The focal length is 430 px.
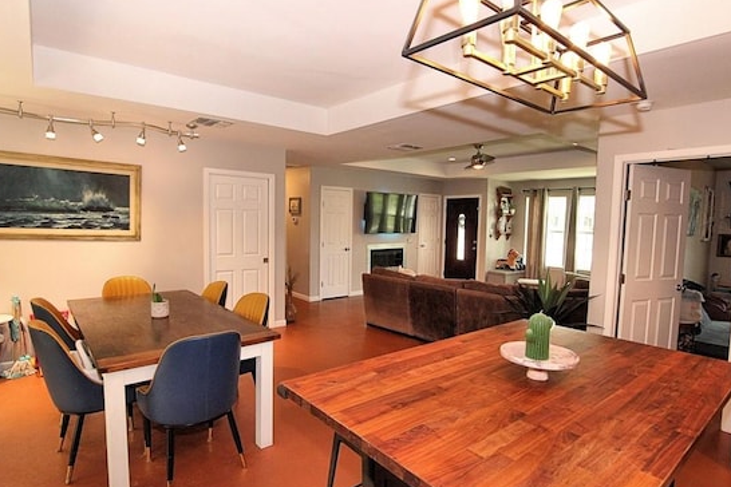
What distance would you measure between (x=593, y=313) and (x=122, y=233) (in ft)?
15.4

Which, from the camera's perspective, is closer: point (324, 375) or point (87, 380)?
point (324, 375)

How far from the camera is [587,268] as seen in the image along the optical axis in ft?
27.7

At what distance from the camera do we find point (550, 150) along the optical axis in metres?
7.03

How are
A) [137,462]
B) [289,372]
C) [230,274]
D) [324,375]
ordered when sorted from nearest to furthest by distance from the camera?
[324,375], [137,462], [289,372], [230,274]

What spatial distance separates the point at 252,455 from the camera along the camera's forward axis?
2.66 m

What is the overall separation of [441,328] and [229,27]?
3618 millimetres

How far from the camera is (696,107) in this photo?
322cm

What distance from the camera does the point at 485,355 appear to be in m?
1.93

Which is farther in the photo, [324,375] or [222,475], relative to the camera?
[222,475]

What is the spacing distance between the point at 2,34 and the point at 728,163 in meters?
7.66

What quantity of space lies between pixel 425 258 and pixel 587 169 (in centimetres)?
380

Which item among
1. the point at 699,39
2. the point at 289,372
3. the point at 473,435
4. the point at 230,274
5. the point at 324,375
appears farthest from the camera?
the point at 230,274

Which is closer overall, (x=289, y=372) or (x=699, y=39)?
(x=699, y=39)

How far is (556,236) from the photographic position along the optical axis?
8.87 metres

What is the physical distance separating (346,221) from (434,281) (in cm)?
332

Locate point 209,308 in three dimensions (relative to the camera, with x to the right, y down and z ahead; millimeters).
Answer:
(-1224, 513, 3363)

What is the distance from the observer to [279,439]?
2.86 meters

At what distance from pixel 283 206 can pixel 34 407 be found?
131 inches

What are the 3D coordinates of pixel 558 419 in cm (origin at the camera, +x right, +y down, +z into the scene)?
(60, 55, 132)

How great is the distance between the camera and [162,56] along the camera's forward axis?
3170 mm

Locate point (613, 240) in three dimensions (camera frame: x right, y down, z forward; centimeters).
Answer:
(215, -3, 370)

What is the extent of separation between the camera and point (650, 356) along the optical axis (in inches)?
78.2
